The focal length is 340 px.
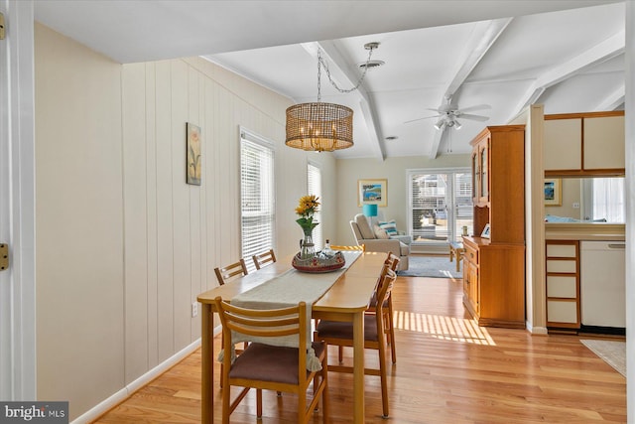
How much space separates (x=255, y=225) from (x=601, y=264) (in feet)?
11.6

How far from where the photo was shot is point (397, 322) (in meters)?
3.54

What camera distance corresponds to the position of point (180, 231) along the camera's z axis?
279 cm

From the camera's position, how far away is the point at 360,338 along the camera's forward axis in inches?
67.9

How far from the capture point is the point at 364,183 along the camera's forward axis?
8.86m

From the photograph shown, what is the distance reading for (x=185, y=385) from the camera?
2371mm

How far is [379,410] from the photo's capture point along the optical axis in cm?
206

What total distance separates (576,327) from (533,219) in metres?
1.08

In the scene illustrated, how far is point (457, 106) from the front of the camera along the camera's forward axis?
488 centimetres

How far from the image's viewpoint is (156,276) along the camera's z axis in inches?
99.6

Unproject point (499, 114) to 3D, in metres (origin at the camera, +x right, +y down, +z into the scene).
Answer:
(2.87, -1.53, 5.35)

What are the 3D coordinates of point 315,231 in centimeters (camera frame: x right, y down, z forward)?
(-5, 40, 690)

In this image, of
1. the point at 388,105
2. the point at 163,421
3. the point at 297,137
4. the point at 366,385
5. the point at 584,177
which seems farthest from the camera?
the point at 388,105

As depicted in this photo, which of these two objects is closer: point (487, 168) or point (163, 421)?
point (163, 421)

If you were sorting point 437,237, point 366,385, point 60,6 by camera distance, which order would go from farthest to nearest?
point 437,237, point 366,385, point 60,6

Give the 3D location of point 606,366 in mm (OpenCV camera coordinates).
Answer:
(2187, 1170, 2566)

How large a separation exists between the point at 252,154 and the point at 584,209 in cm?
666

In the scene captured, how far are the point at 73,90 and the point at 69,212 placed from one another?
2.21 ft

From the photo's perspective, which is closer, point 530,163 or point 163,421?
point 163,421

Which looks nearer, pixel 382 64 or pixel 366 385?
pixel 366 385

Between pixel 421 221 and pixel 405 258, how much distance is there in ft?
9.45

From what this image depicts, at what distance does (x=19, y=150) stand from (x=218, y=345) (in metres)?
2.43

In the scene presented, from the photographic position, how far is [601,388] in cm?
227
